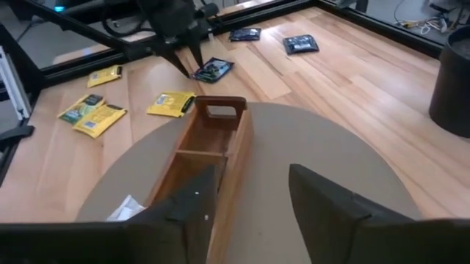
(1) Looking at this frame, should the TCP go left to align with the wooden tray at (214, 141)?
Solution: Yes.
(2) How much further along its pointing direction must the tool tip go to reach the level of the wooden tray?
Solution: 0.210 meters.
